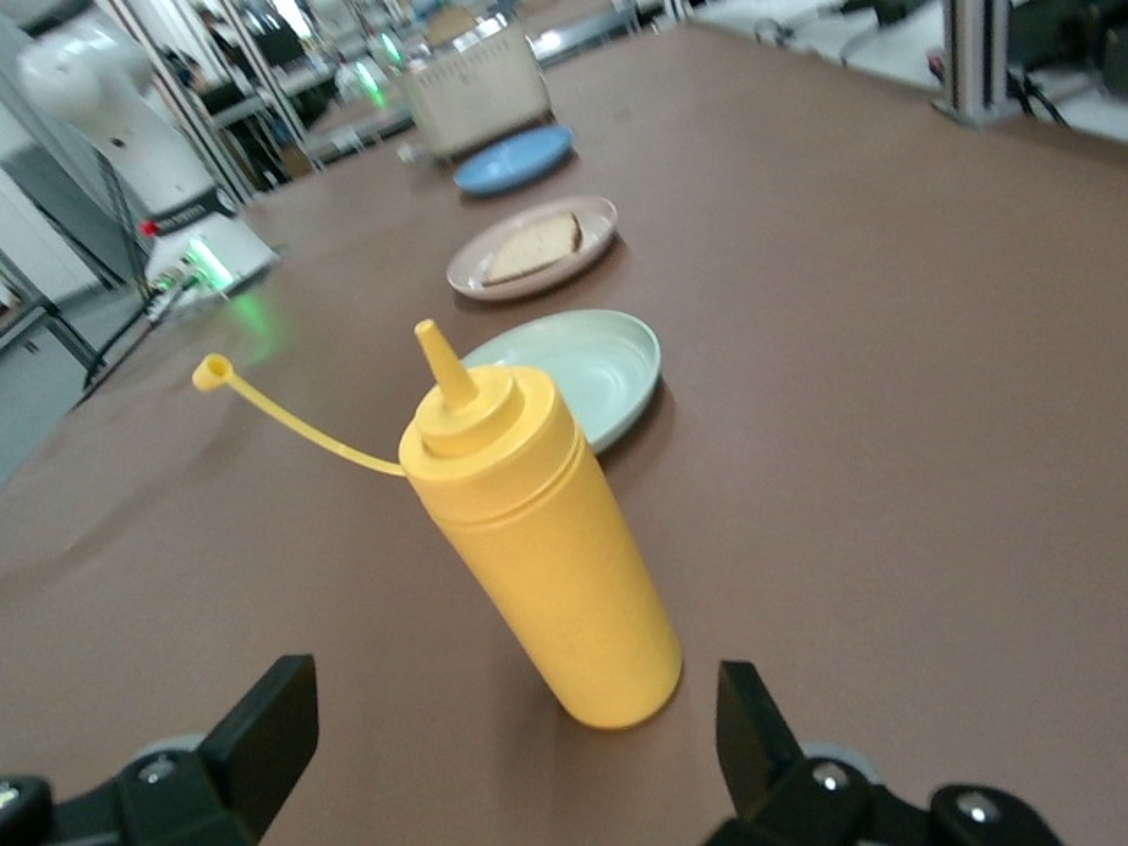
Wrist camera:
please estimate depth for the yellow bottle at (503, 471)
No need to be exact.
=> 218 mm
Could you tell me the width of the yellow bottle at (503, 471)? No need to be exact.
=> 59 mm
